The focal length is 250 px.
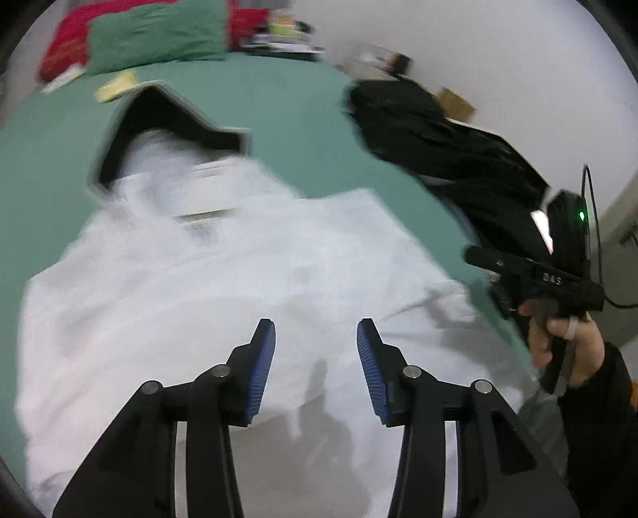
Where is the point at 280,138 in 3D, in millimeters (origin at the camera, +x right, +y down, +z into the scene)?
(-58, -201, 366)

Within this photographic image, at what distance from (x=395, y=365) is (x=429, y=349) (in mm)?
170

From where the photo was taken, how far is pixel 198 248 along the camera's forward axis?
202 millimetres

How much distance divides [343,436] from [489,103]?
1.96 m

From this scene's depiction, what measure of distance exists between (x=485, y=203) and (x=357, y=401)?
409 millimetres

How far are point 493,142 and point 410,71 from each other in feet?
5.85

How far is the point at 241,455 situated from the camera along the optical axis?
13.1cm

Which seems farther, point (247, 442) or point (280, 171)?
point (280, 171)

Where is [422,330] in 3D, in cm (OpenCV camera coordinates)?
(11.0, 7.2, 23.0)

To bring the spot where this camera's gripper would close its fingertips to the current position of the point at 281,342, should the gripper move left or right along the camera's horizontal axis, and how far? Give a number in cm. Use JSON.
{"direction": "left", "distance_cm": 2.6}

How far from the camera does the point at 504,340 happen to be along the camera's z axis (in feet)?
0.88

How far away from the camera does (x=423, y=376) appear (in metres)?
0.07

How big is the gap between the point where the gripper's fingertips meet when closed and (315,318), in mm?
76

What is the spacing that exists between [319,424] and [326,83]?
0.88 m

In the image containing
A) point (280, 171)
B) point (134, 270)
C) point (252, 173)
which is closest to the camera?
point (134, 270)

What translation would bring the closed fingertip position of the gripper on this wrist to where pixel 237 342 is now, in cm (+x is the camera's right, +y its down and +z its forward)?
(-5.8, 2.6, 4.1)

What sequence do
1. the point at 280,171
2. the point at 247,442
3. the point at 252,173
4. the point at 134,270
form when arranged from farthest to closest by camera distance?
the point at 280,171
the point at 252,173
the point at 134,270
the point at 247,442

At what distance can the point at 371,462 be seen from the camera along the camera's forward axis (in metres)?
0.15

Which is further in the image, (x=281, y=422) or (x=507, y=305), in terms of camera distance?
(x=507, y=305)

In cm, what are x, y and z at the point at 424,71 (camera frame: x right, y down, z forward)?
(87.4, -151.5, 138.6)

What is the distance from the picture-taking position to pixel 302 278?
221mm

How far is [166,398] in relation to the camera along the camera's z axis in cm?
6.2

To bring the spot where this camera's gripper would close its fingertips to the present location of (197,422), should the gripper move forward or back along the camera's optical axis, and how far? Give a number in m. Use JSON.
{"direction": "back", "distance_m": 0.079}

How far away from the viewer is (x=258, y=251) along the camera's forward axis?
0.22 m

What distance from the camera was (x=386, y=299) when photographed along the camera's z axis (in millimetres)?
238

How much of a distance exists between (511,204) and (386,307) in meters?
0.36
